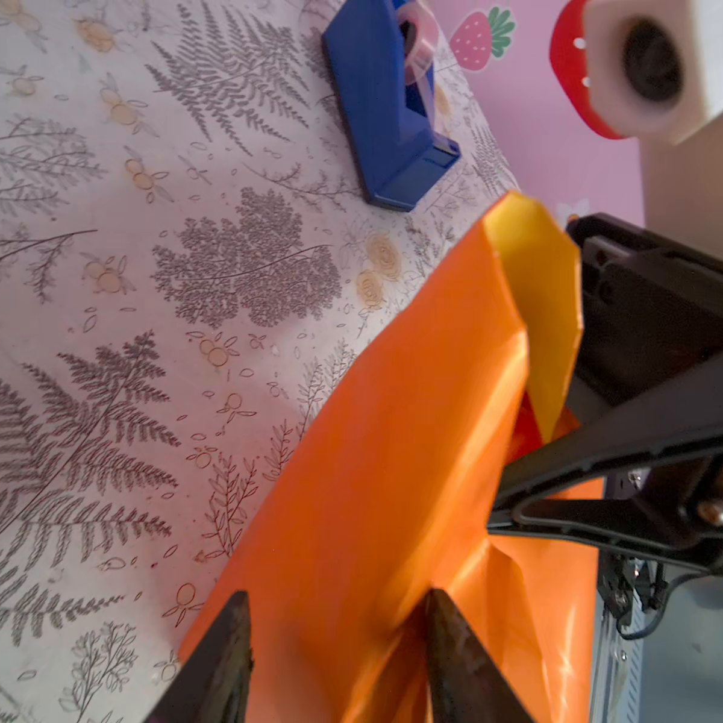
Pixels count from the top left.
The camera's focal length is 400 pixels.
<question>So is the blue tape dispenser left of the fingers, or right of them? Answer in a sentence.</question>
<answer>Pretty sure it's right.</answer>
<question>In the camera on the hand, the blue tape dispenser is how much up or down from the gripper center line? Answer in a sentence.</question>
<answer>Offset is 161 millimeters up.</answer>
